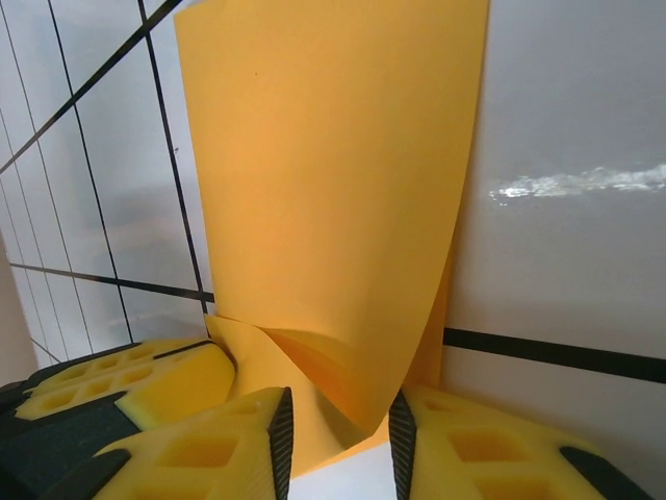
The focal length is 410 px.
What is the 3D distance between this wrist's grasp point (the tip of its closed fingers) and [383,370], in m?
0.01

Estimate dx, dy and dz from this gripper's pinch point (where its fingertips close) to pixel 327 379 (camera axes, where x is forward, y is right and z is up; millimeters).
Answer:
(21, -4, 0)

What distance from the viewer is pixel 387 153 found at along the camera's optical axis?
0.283 ft

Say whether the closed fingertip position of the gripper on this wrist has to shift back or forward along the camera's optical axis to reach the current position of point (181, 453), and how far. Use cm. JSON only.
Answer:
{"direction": "back", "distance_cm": 2.5}

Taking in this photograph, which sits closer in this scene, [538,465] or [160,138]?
[538,465]

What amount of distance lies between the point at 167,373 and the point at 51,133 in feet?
0.70

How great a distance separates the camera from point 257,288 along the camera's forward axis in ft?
0.43

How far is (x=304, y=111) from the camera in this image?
0.10 m

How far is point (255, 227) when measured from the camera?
0.12 m

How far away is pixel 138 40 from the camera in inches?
5.95

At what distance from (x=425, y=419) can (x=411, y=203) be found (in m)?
0.04

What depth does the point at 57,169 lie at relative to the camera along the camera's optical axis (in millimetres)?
268

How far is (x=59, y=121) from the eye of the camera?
241mm

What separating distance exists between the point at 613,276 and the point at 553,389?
0.93 inches

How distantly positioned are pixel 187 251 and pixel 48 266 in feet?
0.89

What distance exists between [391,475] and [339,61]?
104 millimetres

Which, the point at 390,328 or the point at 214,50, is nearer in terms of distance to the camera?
the point at 390,328

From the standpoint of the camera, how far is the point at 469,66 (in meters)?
0.07

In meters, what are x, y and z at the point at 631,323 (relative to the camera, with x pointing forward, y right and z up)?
(0.063, 0.046, -0.011)

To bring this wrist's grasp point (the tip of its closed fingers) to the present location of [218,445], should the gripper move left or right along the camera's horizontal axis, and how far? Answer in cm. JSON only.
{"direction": "left", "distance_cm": 2.2}

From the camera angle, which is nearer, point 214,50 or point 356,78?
point 356,78

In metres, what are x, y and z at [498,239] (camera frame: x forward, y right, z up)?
(0.075, 0.030, 0.003)

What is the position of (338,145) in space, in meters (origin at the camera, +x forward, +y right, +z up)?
(0.095, 0.001, 0.025)

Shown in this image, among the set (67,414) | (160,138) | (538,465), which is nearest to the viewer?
(538,465)

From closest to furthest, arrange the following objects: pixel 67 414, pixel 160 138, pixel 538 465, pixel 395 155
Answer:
1. pixel 538 465
2. pixel 395 155
3. pixel 67 414
4. pixel 160 138

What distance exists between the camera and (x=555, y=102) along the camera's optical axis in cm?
6.3

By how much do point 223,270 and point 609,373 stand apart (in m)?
0.12
